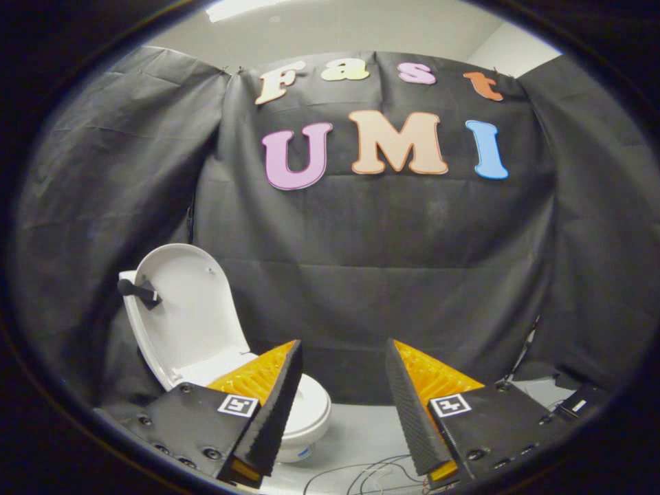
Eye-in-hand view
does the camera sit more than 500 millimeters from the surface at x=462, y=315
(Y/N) Y
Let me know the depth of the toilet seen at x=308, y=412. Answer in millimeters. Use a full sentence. Relative to the camera, the toilet seen at x=308, y=412 sits at a depth of 313 millimeters.
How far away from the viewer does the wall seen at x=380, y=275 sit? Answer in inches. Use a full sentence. Seen from the camera, the wall seen at x=380, y=275 lies at a depth of 30.0 inches.
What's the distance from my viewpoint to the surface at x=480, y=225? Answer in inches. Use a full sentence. The distance between the lens and the surface at x=480, y=225 is 26.2 inches.
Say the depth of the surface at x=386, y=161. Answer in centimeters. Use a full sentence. The surface at x=386, y=161 has a depth from the camera of 71.7 centimeters.
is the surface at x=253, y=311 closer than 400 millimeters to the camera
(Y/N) N
